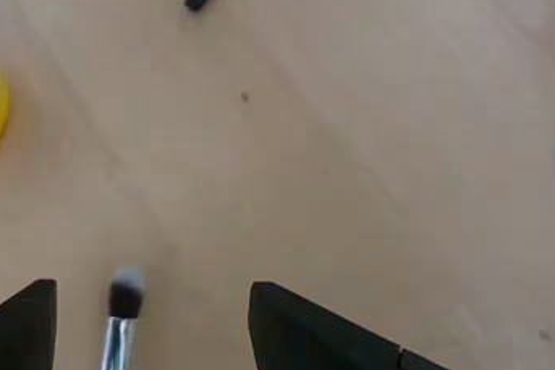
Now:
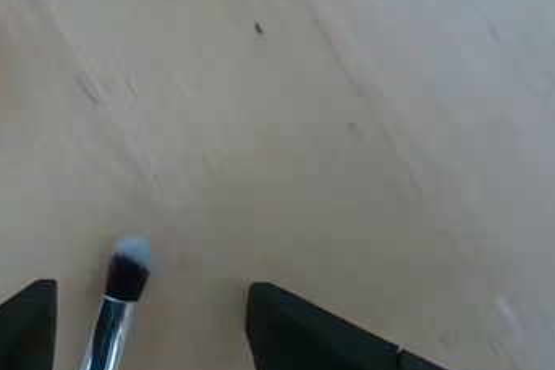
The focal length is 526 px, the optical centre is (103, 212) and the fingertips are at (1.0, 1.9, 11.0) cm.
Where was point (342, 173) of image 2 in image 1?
[318, 206]
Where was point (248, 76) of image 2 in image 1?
[237, 132]
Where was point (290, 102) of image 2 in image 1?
[272, 151]
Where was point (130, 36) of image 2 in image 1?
[139, 106]
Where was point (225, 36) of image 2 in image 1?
[216, 102]
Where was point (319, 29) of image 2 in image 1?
[293, 95]
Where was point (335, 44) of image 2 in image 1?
[307, 105]
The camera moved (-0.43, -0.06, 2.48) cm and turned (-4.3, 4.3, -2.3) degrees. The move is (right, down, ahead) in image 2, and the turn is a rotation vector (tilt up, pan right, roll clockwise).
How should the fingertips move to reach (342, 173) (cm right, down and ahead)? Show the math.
Same point in image 1: (318, 206)
Lens distortion: small
With the camera's turn undone = (318, 206) rotated by (4.3, -4.3, 2.3) degrees = (275, 175)
Shift in x = 275 - 342 = -67 px
Pixels from centre = 275 - 103 = 172 px
Depth = (focal length × move right - pixels from centre × move ahead) / shift = (526 × (-0.43) - 172 × 2.48) / (-67) = (-226.18 - 426.56) / (-67) = -652.74 / (-67) = 9.7 cm
Right of the camera = (x - centre x) × depth / focal length = (342 - 103) × 9.7 / 526 = 4.4 cm
Down from the camera = (y - centre y) × depth / focal length = (173 - 212) × 9.7 / 526 = -0.7 cm
From the fingertips = (right, down, depth) - fingertips = (4.4, -0.7, 9.7) - (1.0, 1.9, 11.0) = (3.4, -2.6, -1.3) cm
Between the fingers? no
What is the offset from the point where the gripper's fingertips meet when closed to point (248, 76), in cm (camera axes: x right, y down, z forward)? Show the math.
Same point in image 1: (237, 132)
Lens distortion: small
With the camera's turn undone = (237, 132) rotated by (4.3, -4.3, 2.3) degrees = (201, 97)
Shift in x = 201 - 248 = -47 px
Pixels from centre = 201 - 103 = 98 px
Depth = (focal length × move right - pixels from centre × move ahead) / shift = (526 × (-0.43) - 98 × 2.48) / (-47) = (-226.18 - 243.04) / (-47) = -469.22 / (-47) = 10.0 cm
Right of the camera = (x - centre x) × depth / focal length = (248 - 103) × 10.0 / 526 = 2.8 cm
Down from the camera = (y - centre y) × depth / focal length = (76 - 212) × 10.0 / 526 = -2.6 cm
From the fingertips = (right, down, depth) - fingertips = (2.8, -2.6, 10.0) - (1.0, 1.9, 11.0) = (1.8, -4.5, -1.0) cm
Between the fingers? no
